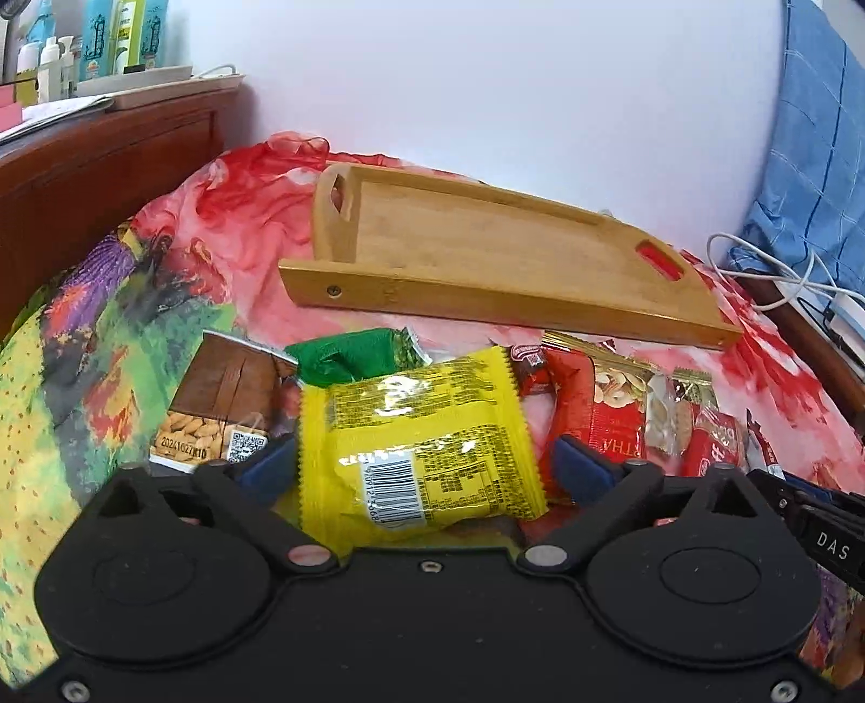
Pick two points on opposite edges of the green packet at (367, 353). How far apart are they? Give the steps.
True size ≈ 5.7 cm
Edge pixels: (299, 367), (419, 343)
Size in pixels = √((419 − 299)² + (367 − 343)²) = 122 px
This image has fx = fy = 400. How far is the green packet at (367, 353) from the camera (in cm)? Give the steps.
Distance from the camera = focal length × true size ÷ size in pixels = 400 × 5.7 ÷ 122 = 18.7 cm
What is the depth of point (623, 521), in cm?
6.9
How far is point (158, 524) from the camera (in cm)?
5.8
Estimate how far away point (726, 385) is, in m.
0.255
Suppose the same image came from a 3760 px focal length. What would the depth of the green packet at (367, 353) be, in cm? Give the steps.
Distance from the camera = focal length × true size ÷ size in pixels = 3760 × 5.7 ÷ 122 = 175.7 cm
